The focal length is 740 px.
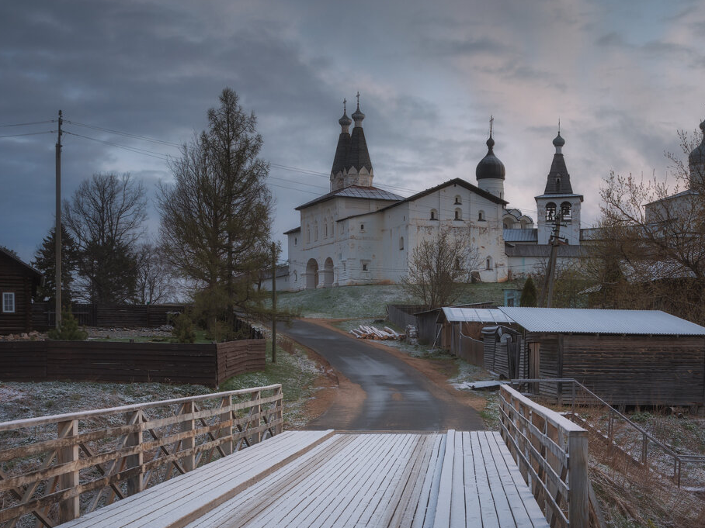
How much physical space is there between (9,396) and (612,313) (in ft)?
64.1

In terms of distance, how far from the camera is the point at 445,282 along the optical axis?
46.2 m

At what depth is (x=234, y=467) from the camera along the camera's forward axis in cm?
931

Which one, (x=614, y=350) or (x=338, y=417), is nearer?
(x=338, y=417)

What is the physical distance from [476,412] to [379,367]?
11.6 meters

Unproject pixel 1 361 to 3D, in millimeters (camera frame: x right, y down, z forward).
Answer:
(-10113, 2829, 21730)

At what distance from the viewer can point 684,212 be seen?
31.1 metres

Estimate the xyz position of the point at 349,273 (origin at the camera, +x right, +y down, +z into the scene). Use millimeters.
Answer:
(-265, 1019, 79737)

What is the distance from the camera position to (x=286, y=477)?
8952 millimetres

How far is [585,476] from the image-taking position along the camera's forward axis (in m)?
5.44

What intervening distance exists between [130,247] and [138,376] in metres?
39.8

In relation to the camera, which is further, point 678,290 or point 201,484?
point 678,290

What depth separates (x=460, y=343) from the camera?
3652cm

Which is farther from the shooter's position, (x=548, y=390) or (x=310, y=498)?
(x=548, y=390)

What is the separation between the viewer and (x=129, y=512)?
6862mm

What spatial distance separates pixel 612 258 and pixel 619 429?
14.0 meters

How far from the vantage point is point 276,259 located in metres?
32.4

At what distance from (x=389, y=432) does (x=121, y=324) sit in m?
32.0

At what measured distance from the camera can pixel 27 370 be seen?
72.0ft

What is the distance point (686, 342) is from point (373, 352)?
16.9 meters

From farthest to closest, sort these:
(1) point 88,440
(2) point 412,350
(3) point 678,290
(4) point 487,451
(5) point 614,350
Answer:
(2) point 412,350
(3) point 678,290
(5) point 614,350
(4) point 487,451
(1) point 88,440

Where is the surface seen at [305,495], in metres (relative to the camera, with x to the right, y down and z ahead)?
(-0.50, 2.47, 7.82)

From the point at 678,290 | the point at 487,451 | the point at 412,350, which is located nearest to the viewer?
the point at 487,451
